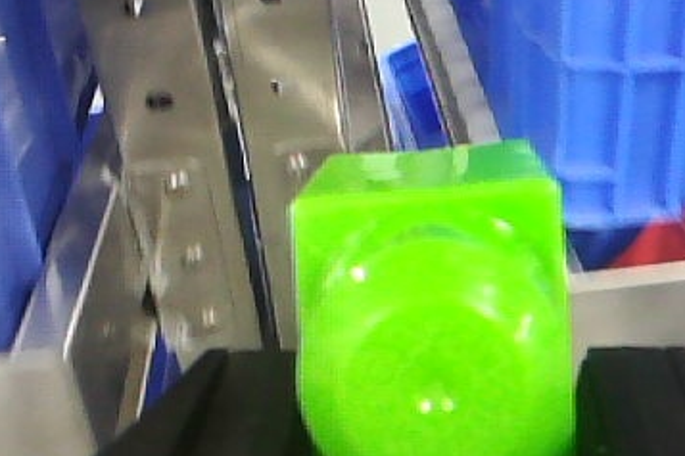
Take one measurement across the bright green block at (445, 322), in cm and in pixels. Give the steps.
Real size ≈ 2.9 cm
Edges: (302, 333), (566, 313)
Size in pixels = √((566 - 302)² + (333 - 313)²) = 265 px
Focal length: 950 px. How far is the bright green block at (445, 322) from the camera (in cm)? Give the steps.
Distance from the camera = focal length × real size / size in pixels = 950 × 2.9 / 265 = 10.4 cm
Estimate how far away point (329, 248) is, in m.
0.107
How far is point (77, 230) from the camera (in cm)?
43.6
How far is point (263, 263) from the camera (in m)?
0.520
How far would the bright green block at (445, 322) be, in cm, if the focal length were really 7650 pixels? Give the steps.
Distance from the camera = focal length × real size / size in pixels = 7650 × 2.9 / 265 = 83.7 cm
